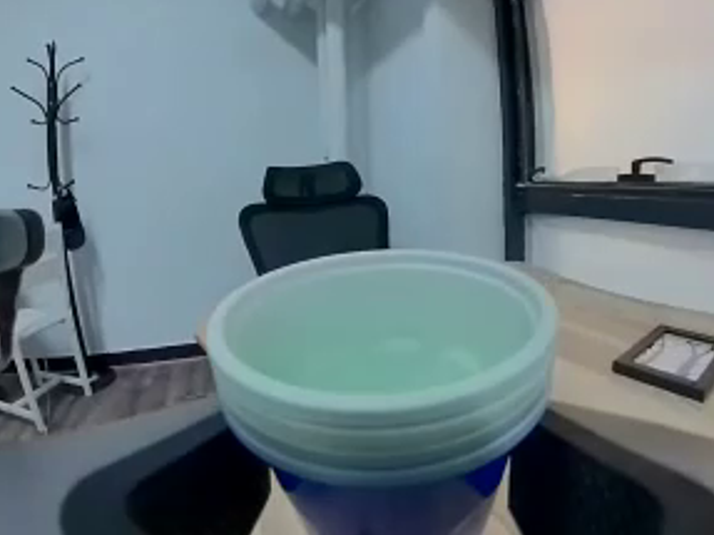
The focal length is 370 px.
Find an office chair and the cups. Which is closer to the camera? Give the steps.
Office chair: pixel (314, 215), depth ≈ 120.9 cm
Cups: pixel (379, 424), depth ≈ 4.9 cm
Comparison: 4.9 < 120.9
Answer: cups
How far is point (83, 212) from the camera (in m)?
1.66
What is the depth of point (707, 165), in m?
0.72
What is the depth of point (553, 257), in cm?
119.0
